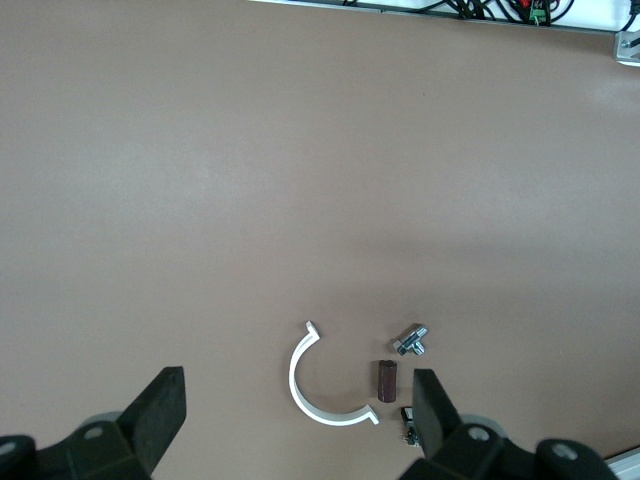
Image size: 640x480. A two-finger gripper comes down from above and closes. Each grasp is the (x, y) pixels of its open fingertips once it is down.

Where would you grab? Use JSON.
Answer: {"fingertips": [[389, 351], [431, 325]]}

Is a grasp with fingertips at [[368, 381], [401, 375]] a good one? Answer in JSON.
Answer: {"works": true}

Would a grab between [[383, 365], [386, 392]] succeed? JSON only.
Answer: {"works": false, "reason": "too_narrow"}

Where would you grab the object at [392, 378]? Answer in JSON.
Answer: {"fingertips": [[371, 378], [399, 379]]}

